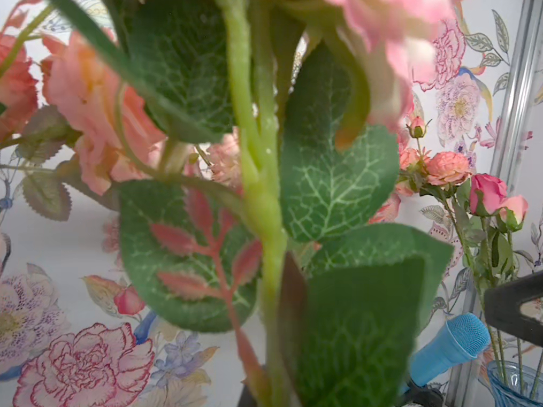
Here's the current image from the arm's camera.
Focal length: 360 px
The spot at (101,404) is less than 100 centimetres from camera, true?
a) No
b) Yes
b

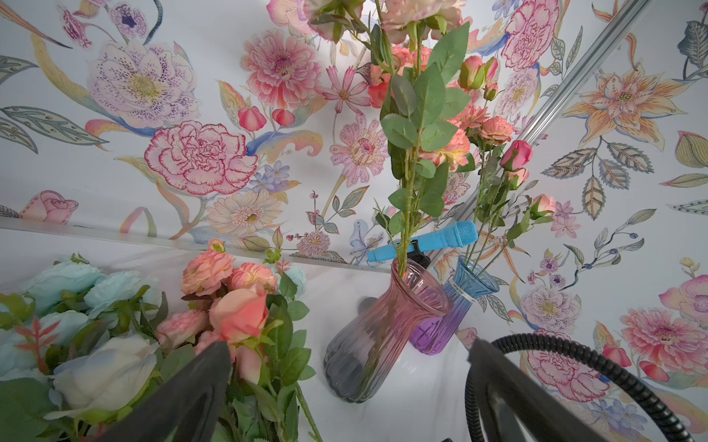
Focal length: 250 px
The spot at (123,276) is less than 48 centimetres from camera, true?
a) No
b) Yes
b

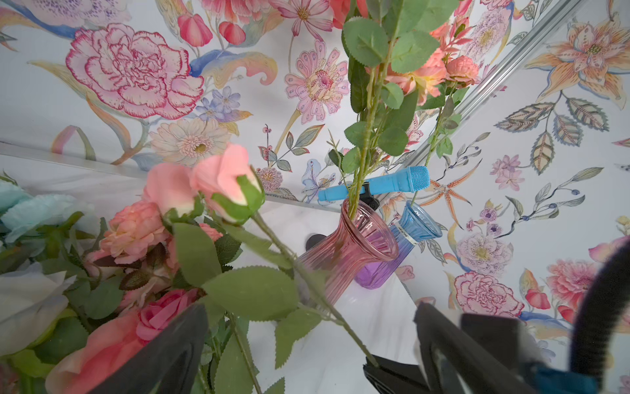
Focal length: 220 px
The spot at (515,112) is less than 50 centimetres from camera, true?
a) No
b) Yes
a

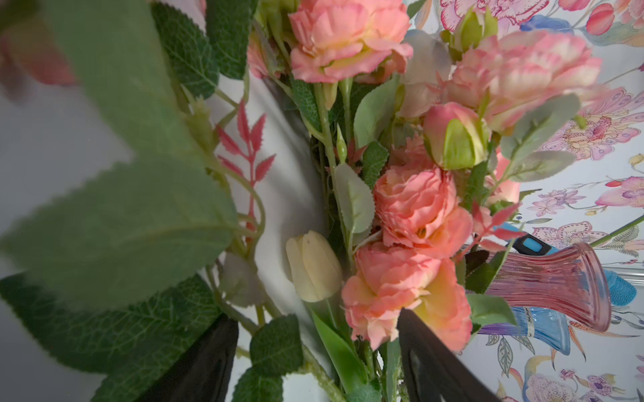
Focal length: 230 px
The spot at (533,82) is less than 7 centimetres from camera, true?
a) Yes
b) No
b

